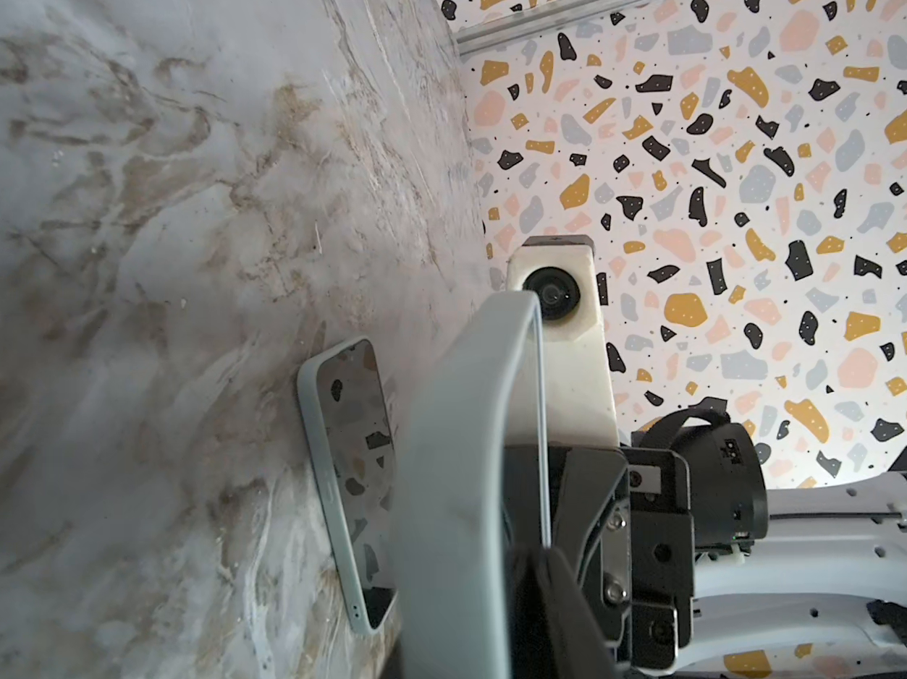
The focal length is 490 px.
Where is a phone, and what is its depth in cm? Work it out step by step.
Location: (337, 379)
Edges: (331, 349), (387, 612)
Apparent size = √((387 - 331)² + (612 - 349)²) = 269 px
True size ≈ 14.8 cm
Depth = focal length × true size / apparent size = 490 × 14.8 / 269 = 27.0 cm
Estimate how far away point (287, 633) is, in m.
0.215
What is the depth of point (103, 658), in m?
0.142
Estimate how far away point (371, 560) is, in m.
0.276
